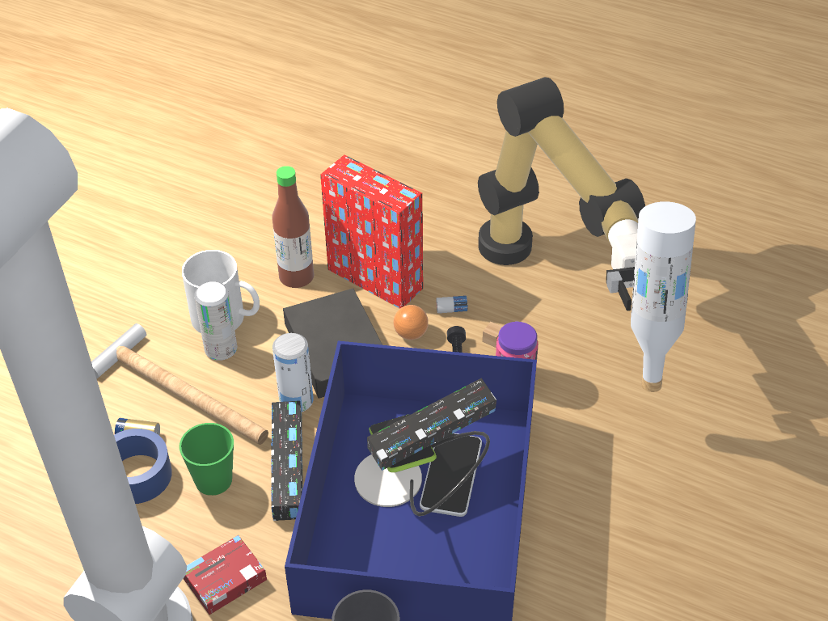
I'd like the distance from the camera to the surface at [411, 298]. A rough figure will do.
7 feet

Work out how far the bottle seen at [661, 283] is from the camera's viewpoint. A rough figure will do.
6 feet

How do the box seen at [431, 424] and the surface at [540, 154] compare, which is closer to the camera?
the box seen at [431, 424]

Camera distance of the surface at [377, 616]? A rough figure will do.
6 feet

